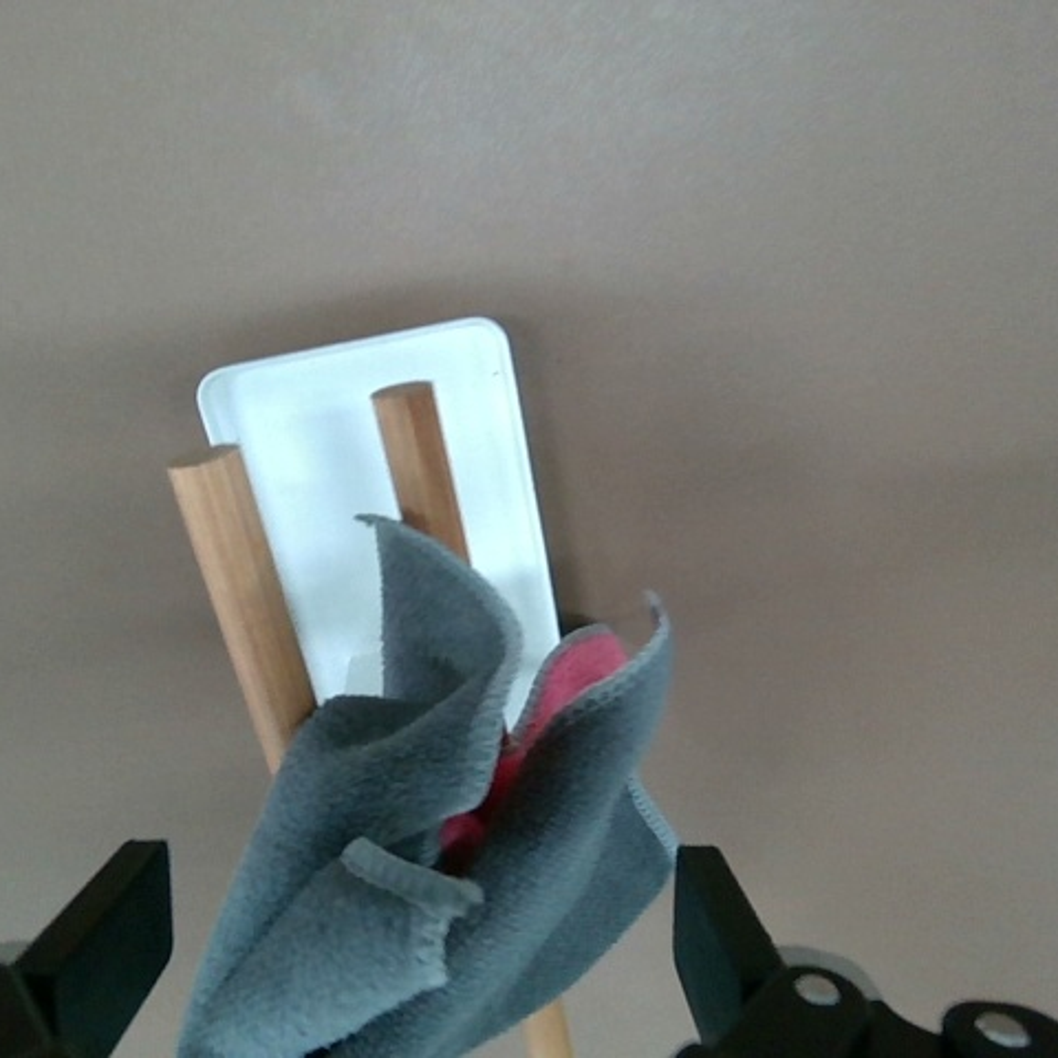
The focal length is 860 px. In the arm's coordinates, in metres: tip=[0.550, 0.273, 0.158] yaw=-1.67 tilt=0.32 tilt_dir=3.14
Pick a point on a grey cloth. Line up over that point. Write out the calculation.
Grey cloth: pixel (349, 948)
Where the gripper would land: (427, 861)
Gap right in the picture ≈ -0.014 m
Gap up in the picture ≈ -0.008 m
Picture right, in the arm's axes = (cos(yaw), sin(yaw)) = (cos(-1.67), sin(-1.67)) = (-0.099, -0.995)
Picture up, in the arm's axes = (-sin(yaw), cos(yaw)) = (0.995, -0.099)
Move = gap right × picture right + gap up × picture up = -0.014 × (-0.099, -0.995) + (-0.008) × (0.995, -0.099) = (-0.007, 0.015) m
New position = tip + move = (0.550, 0.273) + (-0.007, 0.015) = (0.543, 0.288) m
Distance to move = √((-0.007)² + 0.015²) = 0.017 m
Lined up before moving (within 0.02 m)? 0.017 < 0.02, so yes
